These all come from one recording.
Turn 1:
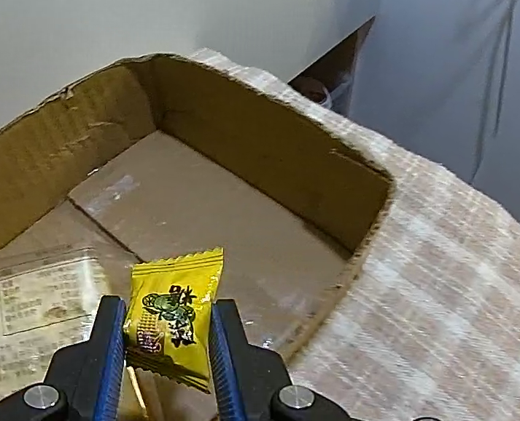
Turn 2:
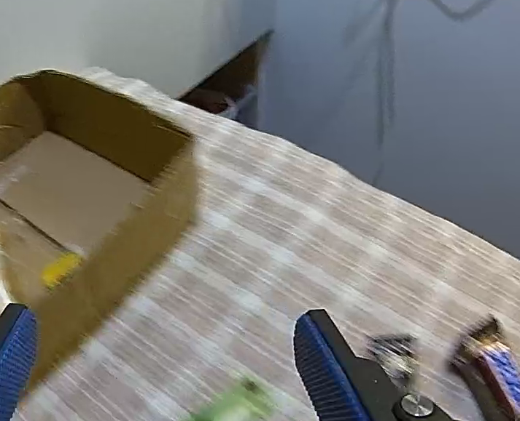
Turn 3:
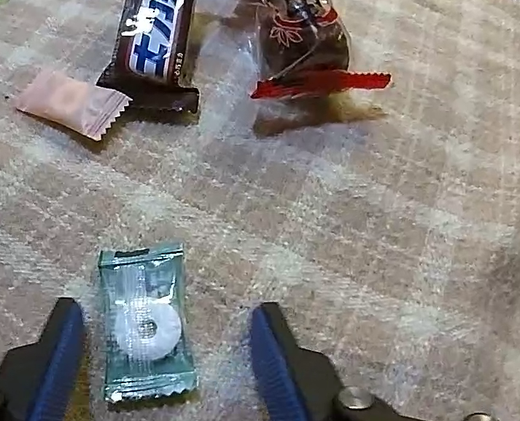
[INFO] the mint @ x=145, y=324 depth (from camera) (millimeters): 119
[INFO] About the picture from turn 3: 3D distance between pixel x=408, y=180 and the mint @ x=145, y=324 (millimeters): 106
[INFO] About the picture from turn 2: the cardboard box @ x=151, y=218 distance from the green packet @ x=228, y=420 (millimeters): 113
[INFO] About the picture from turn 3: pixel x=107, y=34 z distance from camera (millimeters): 186
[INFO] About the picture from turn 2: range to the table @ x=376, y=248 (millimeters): 285
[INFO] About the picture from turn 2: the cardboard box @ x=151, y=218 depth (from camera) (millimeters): 230
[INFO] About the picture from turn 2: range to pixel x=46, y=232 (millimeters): 267
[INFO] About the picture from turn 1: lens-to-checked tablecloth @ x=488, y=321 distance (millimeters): 213
